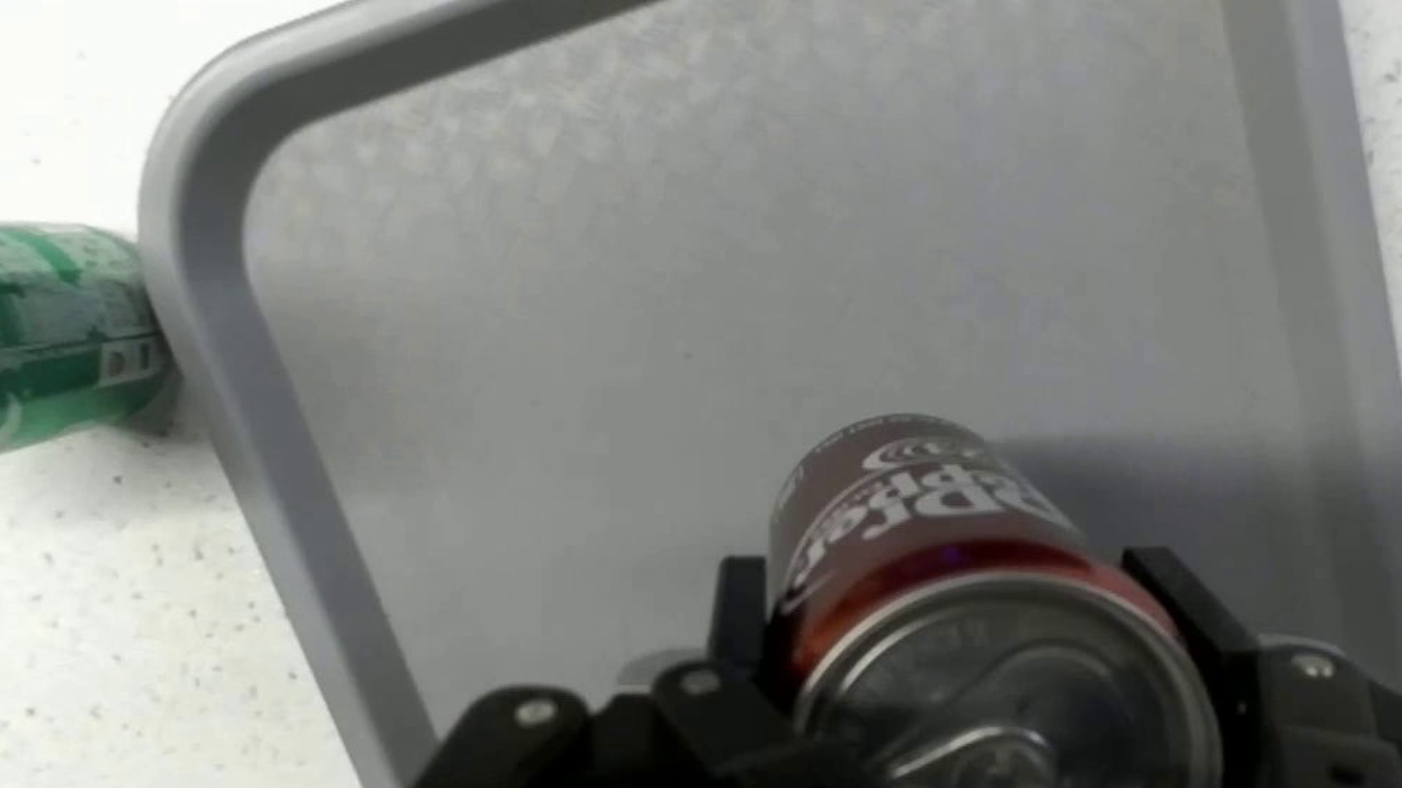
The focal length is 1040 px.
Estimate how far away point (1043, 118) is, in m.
0.265
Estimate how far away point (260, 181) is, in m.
0.281
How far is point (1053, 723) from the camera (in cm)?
13.5
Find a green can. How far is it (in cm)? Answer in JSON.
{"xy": [3, 352], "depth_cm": 23.0}
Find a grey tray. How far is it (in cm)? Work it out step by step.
Location: (566, 250)
Edges: (215, 423), (1383, 286)
Size in the image = sqrt((1383 - 215)^2 + (423 - 286)^2) = 1176 px
Real size ≈ 30.5 cm
Distance from the camera = focal length * real size / size in the image = 1040 * 30.5 / 1176 = 27.0 cm
